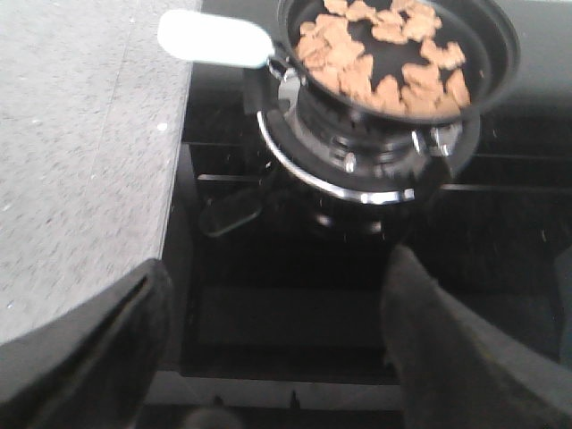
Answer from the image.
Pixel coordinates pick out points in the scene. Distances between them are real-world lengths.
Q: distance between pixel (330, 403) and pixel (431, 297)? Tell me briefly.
Close to 7.3 inches.

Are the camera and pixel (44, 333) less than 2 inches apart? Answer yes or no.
no

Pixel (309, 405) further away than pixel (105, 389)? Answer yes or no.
yes

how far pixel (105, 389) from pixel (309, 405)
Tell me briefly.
Somewhere around 7.7 inches.

